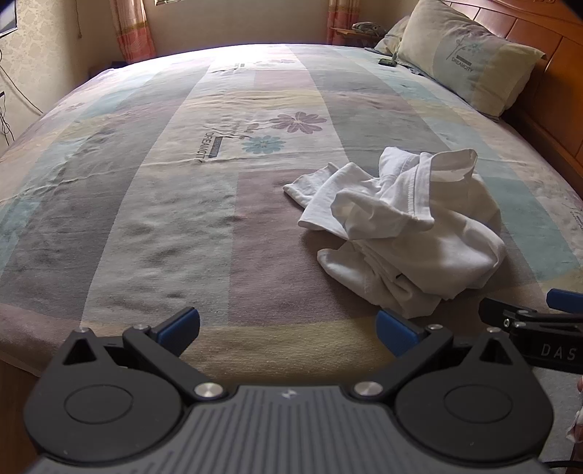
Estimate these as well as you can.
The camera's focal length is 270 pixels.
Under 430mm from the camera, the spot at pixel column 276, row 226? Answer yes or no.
yes
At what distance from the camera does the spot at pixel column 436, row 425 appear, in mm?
approximately 42mm
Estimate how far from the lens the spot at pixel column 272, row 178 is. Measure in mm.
approximately 372mm
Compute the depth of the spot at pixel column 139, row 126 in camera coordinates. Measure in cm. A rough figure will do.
approximately 49cm
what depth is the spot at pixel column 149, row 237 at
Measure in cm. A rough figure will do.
approximately 30cm
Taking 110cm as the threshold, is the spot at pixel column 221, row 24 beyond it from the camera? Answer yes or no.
yes
